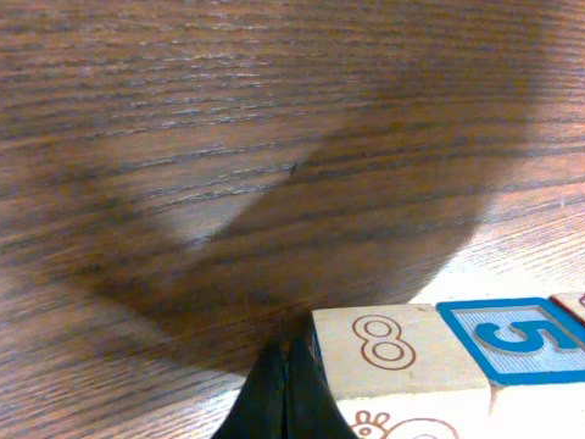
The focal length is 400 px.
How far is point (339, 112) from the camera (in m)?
0.088
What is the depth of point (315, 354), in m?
0.091
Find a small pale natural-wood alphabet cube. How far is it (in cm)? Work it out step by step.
Position in the image: (406, 379)
Opposite edges: (323, 371), (480, 371)
Size in pixels = 480 − 323 = 157 px
Physical size ≈ 3.2 cm
Distance from the camera = focal length × physical size / size in pixels = 400 × 3.2 / 157 = 8.2 cm
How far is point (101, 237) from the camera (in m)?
0.071
